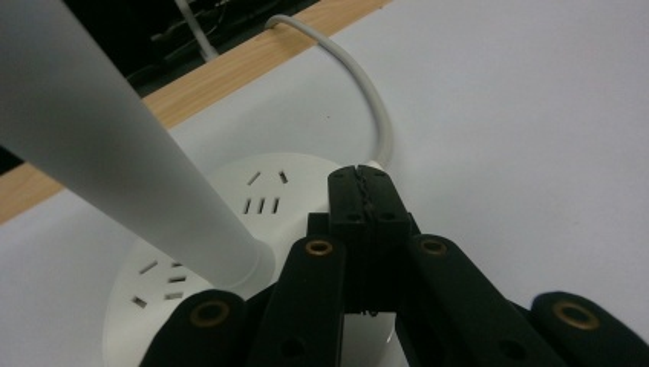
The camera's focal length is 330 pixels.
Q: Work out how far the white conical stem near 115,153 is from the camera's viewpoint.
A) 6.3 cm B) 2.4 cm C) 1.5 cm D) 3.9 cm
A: A
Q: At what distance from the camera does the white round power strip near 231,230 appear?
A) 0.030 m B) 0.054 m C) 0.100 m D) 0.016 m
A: C
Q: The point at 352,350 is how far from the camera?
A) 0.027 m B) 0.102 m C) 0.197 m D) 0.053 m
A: B
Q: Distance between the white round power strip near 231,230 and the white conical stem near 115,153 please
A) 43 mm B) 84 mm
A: A
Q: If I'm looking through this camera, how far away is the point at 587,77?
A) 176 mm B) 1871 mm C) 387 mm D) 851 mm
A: A
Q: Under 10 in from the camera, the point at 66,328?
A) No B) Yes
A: B
